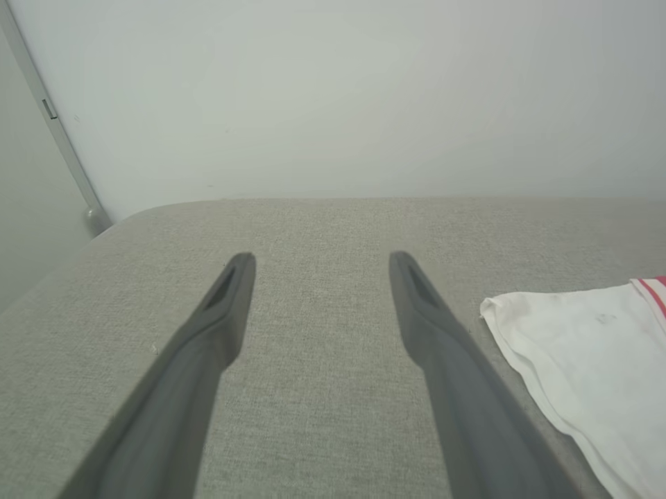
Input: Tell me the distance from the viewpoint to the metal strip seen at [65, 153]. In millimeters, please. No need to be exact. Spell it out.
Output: six hundred sixty-five millimetres
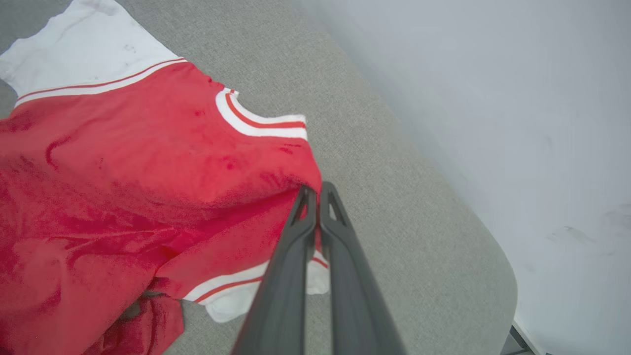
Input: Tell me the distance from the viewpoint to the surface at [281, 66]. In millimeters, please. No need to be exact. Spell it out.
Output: three hundred eighteen millimetres
